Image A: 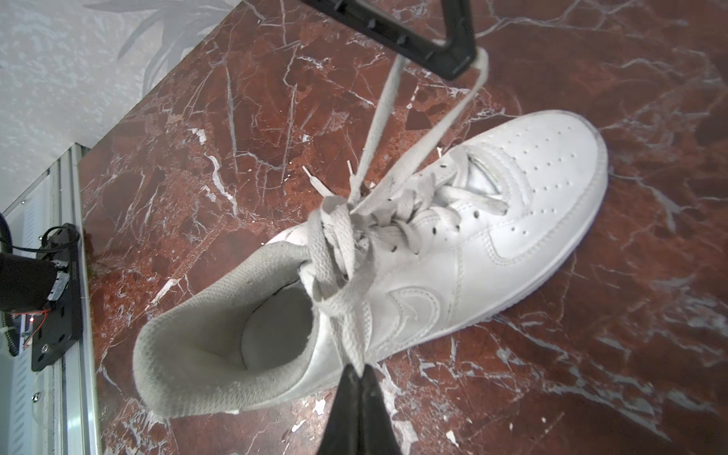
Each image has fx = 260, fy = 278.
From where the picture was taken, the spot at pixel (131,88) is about 20.4 inches away.
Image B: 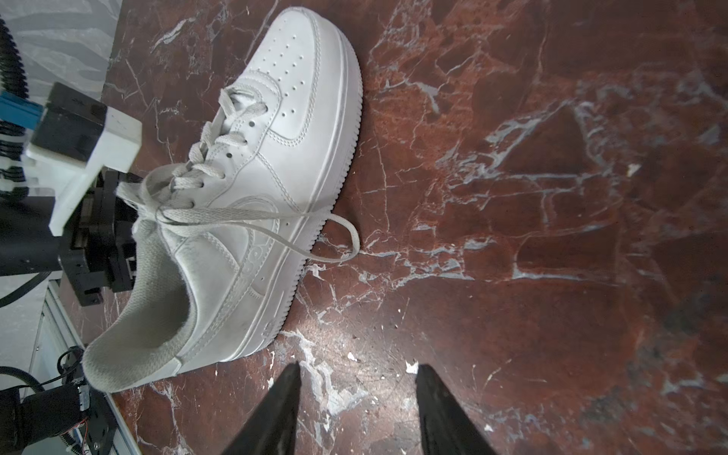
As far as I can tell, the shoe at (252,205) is 6.9 inches from the camera.
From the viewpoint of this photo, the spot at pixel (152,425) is 13.3 inches away.
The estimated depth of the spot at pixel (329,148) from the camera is 7.3 inches.
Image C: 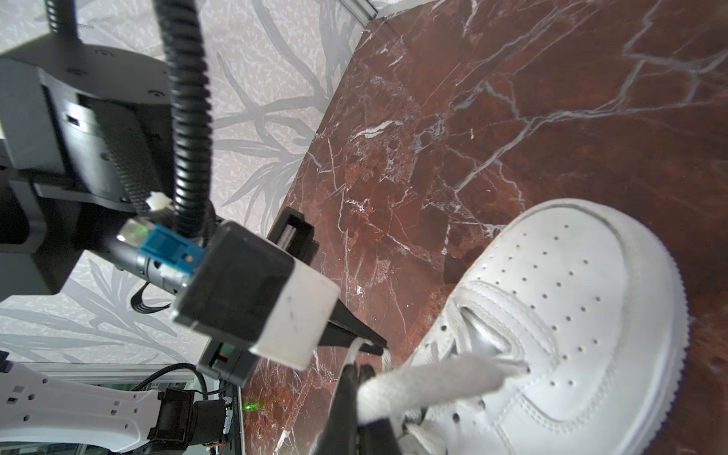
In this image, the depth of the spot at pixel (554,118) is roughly 7.8 inches.
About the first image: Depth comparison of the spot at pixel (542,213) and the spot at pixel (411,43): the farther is the spot at pixel (542,213).
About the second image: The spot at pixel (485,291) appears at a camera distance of 6.4 inches.
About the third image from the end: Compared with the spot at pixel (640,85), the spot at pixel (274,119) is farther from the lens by 5.4 inches.
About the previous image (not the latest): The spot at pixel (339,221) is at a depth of 8.2 inches.
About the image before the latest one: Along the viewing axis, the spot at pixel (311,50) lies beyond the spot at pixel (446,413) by 4.4 inches.
